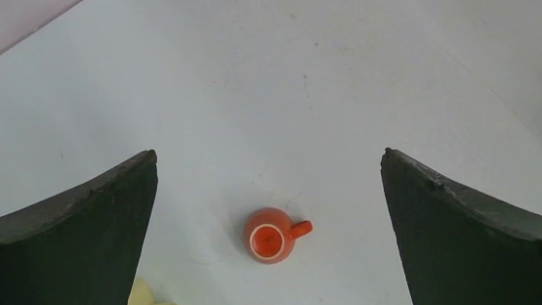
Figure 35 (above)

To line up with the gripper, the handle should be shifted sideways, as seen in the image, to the left.
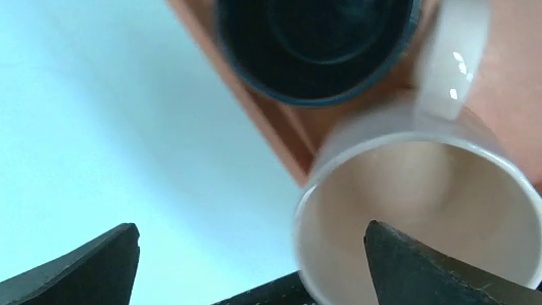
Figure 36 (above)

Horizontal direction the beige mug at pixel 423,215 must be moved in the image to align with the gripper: left.
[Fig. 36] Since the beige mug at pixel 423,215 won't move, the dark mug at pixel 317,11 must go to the right in the image to meet it.
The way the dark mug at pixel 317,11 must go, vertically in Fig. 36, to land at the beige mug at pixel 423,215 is down.
